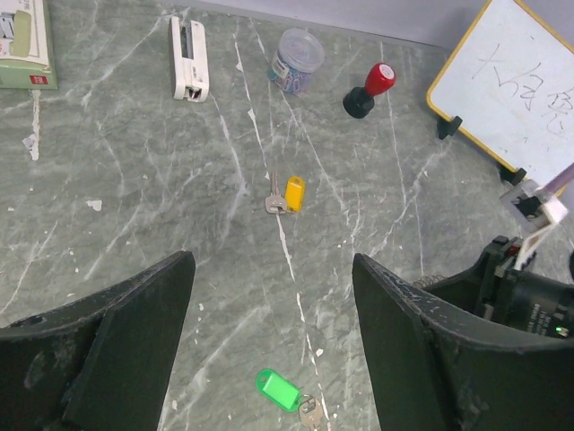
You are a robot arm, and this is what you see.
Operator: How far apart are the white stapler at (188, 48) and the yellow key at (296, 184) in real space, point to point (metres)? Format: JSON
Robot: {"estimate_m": 0.196}
